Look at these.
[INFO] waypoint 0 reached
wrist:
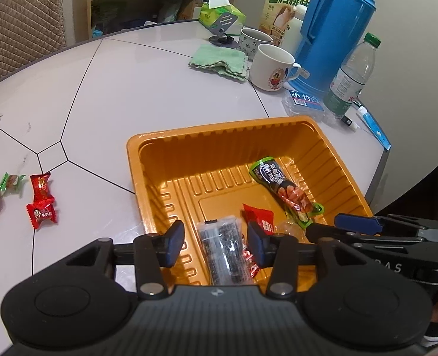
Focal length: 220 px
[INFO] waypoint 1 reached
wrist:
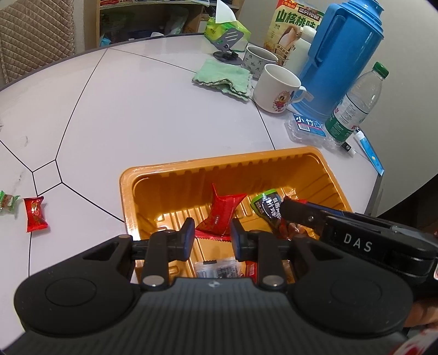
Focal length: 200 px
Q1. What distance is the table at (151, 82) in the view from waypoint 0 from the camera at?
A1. 38.7 centimeters

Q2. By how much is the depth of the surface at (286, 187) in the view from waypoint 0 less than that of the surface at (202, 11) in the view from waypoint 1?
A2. 61.3 centimeters

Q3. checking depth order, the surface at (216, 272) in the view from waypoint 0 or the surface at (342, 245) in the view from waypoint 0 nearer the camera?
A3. the surface at (342, 245) in the view from waypoint 0

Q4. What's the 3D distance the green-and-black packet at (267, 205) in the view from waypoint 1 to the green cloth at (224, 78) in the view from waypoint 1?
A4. 27.1 centimeters

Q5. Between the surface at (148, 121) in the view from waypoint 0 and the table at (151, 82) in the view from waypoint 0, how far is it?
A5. 11.3 centimeters

